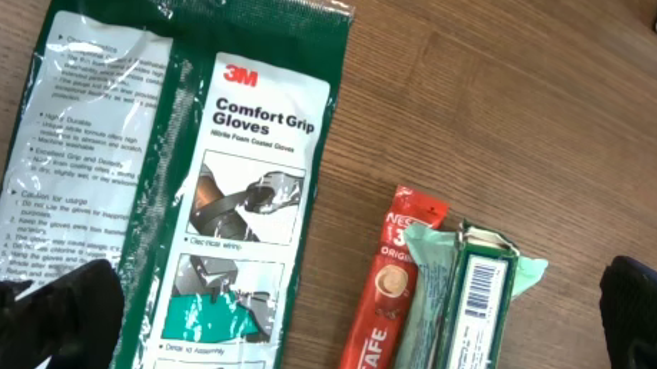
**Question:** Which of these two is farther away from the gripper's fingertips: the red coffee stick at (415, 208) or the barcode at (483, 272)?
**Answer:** red coffee stick

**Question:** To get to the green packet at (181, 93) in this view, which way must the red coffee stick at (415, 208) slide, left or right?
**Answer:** left

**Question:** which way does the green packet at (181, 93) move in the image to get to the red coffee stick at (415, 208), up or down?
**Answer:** down

